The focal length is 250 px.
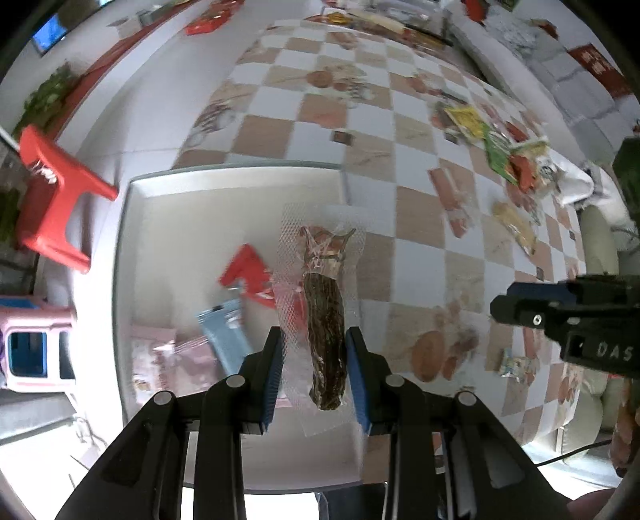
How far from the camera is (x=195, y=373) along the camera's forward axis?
17.7 centimetres

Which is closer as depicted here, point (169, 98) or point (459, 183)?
point (459, 183)

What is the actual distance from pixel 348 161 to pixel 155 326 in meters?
0.26

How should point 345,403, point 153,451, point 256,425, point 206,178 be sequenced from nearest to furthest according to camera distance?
point 153,451 → point 256,425 → point 345,403 → point 206,178

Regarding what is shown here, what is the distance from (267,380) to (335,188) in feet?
0.66

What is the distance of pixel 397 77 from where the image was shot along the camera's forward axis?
0.31 m

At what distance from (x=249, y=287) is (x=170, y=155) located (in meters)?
0.99

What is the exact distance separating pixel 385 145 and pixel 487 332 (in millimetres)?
255

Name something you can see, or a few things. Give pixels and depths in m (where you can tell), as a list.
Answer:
- clear vacuum pack (320, 288)
- tray (239, 178): 0.214 m
- blue pack (224, 331): 0.183 m
- small pack (513, 366): 0.213 m
- red stool (51, 200)
- tan pack (515, 227): 0.251 m

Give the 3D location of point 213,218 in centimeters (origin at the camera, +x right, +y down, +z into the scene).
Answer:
(-9.6, -5.1, 21.6)

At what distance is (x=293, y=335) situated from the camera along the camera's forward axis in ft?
0.39

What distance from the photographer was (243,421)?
0.209 ft

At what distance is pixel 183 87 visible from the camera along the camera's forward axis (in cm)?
92.7

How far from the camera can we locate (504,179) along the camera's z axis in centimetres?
28.4

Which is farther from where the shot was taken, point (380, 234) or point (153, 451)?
point (380, 234)

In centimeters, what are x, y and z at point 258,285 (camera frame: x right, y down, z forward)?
(-4.5, 1.0, 19.2)

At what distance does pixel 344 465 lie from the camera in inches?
7.21

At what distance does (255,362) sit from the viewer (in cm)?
9.2
